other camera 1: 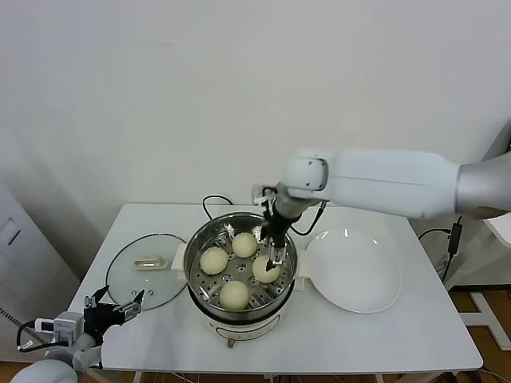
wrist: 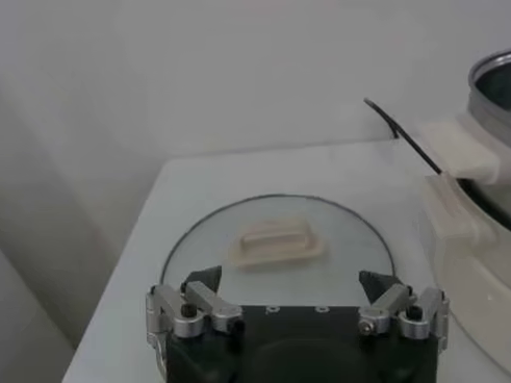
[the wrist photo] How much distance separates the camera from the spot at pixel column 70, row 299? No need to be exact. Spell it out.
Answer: Thirty-five inches.
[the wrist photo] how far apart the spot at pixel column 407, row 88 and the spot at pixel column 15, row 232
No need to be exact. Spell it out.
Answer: Thirty-four inches.
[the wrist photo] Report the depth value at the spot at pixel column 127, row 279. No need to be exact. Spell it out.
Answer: Seventeen inches.
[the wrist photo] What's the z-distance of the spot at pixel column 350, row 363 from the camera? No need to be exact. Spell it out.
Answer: Five inches.
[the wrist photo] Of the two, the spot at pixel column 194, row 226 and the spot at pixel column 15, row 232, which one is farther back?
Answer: The spot at pixel column 15, row 232.
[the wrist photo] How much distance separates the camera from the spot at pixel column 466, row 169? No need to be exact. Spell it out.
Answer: Nine inches.
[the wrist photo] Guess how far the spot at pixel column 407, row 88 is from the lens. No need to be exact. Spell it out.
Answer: Twenty-three inches.
